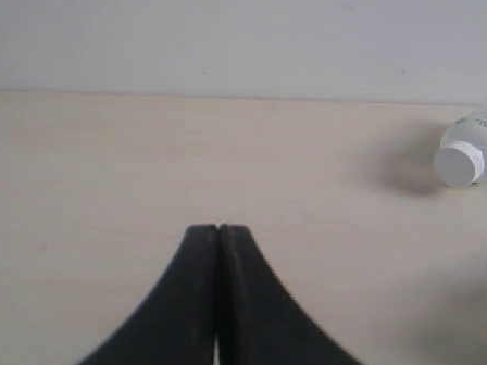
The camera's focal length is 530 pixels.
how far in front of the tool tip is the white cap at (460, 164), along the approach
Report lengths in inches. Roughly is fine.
Looks like 14 inches.
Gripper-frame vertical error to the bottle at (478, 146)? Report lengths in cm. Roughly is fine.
You'd move 12 centimeters down.
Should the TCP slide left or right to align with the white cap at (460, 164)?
Right, no doubt.
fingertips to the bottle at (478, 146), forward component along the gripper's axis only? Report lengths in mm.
Around 357 millimeters forward.
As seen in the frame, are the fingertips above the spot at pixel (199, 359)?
Yes.
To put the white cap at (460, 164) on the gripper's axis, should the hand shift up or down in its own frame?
Shift down.
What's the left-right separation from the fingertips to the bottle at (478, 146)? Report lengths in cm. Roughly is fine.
Roughly 24 centimeters right for the bottle at (478, 146).
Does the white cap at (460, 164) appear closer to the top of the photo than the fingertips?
Yes.
